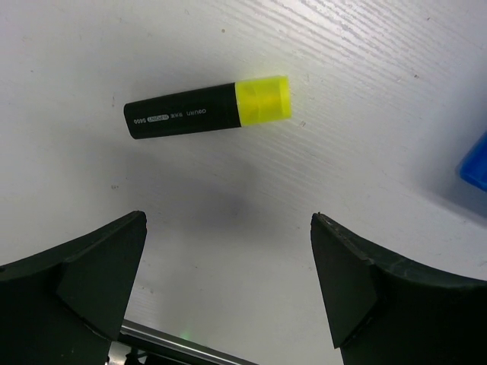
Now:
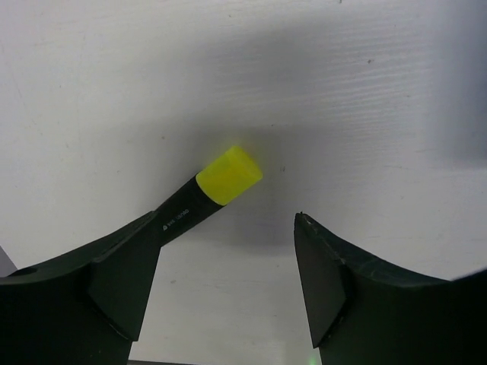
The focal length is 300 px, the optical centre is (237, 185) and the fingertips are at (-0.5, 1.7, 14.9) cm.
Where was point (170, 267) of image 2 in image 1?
[125, 169]
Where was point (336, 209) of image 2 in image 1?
[317, 182]
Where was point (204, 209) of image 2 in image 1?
[221, 120]
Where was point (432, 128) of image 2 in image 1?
[418, 151]
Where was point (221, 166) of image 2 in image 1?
[267, 88]
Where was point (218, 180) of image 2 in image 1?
[255, 100]
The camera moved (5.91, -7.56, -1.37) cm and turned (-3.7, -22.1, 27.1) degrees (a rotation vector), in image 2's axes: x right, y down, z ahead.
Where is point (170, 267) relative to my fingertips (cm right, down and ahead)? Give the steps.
Same point in image 1: (125, 169)
Lens distortion: small
With the camera's turn undone = (125, 169) rotated by (3.7, 22.1, -27.1) degrees = (242, 175)
Disparity in y = 175 − 267 = -92 px
Pixels from centre = 175 − 185 = -10 px
Depth = (focal length × move down − pixels from centre × move ahead) ÷ disparity = (300 × (-7.56) − (-10) × (-1.37)) ÷ (-92) = (-2268 − 13.7) ÷ (-92) = -2281.7 ÷ (-92) = 24.8 cm
Right of the camera = (x − centre x) × depth ÷ focal length = (170 − 237) × 24.8 ÷ 300 = -5.5 cm
Down from the camera = (y − centre y) × depth ÷ focal length = (267 − 185) × 24.8 ÷ 300 = 6.8 cm
Offset = (right, down, depth) − fingertips = (-5.5, 6.8, 24.8) − (-0.5, 1.7, 14.9) = (-5.0, 5.1, 9.9) cm
Between the fingers? no
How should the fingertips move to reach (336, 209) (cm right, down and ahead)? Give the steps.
Same point in image 1: (317, 182)
Lens distortion: small
With the camera's turn undone = (317, 182) rotated by (3.7, 22.1, -27.1) degrees = (441, 86)
Disparity in y = 86 − 209 = -123 px
Pixels from centre = 86 − 185 = -99 px
Depth = (focal length × move down − pixels from centre × move ahead) ÷ disparity = (300 × (-7.56) − (-99) × (-1.37)) ÷ (-123) = (-2268 − 135.63) ÷ (-123) = -2403.63 ÷ (-123) = 19.5 cm
Right of the camera = (x − centre x) × depth ÷ focal length = (336 − 237) × 19.5 ÷ 300 = 6.4 cm
Down from the camera = (y − centre y) × depth ÷ focal length = (209 − 185) × 19.5 ÷ 300 = 1.6 cm
Offset = (right, down, depth) − fingertips = (6.4, 1.6, 19.5) − (-0.5, 1.7, 14.9) = (6.9, -0.1, 4.6) cm
Between the fingers? no
